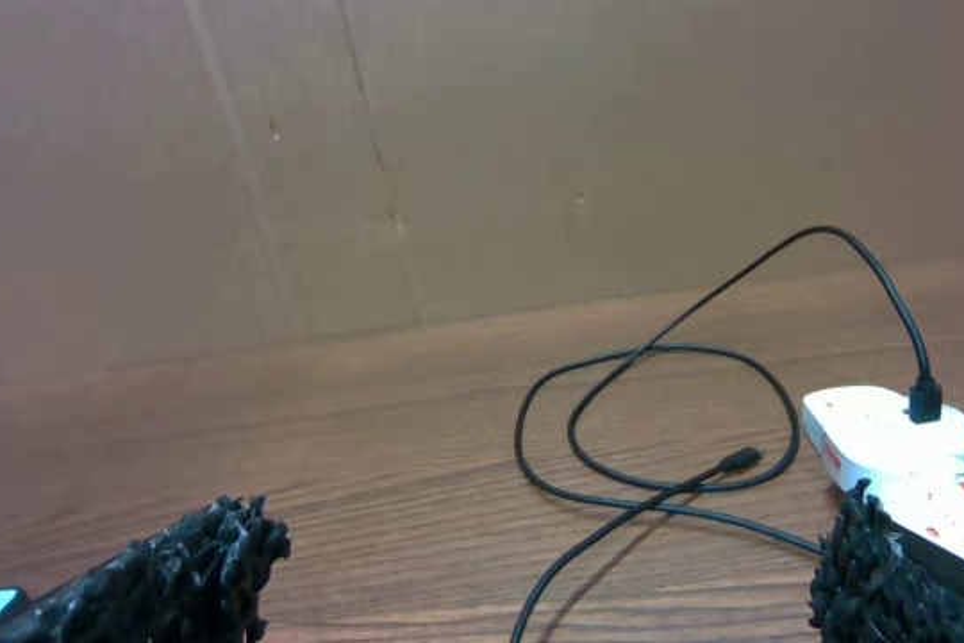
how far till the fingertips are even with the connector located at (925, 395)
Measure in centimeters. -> 17.1
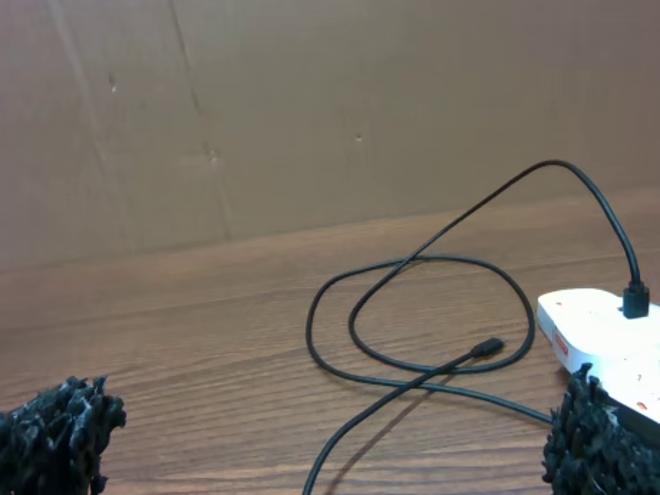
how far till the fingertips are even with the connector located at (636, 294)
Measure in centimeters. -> 17.0
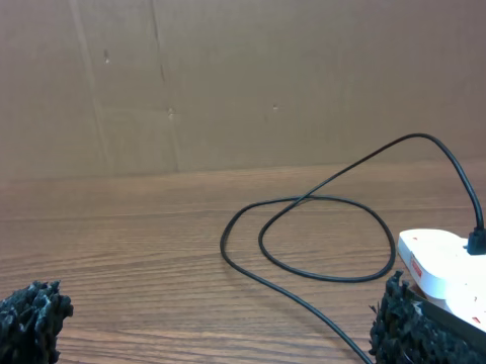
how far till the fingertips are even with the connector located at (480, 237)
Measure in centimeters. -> 15.7
